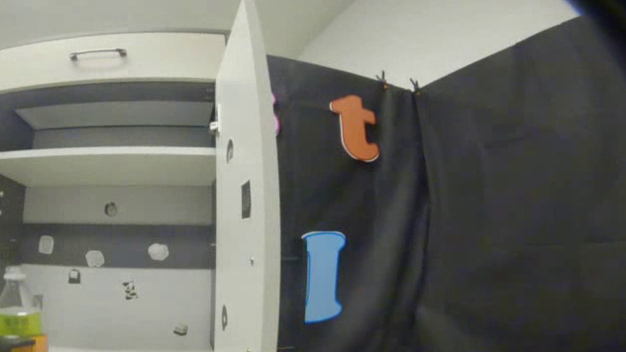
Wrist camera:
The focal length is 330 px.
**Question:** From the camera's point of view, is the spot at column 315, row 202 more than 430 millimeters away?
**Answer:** yep

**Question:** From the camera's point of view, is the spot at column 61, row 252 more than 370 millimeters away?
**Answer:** yep

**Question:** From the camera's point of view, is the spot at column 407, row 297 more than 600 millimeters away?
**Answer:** yep

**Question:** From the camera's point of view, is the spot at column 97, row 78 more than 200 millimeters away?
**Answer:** yep

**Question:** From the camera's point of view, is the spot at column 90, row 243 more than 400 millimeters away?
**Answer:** yep

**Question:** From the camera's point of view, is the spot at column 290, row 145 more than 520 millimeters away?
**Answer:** yep

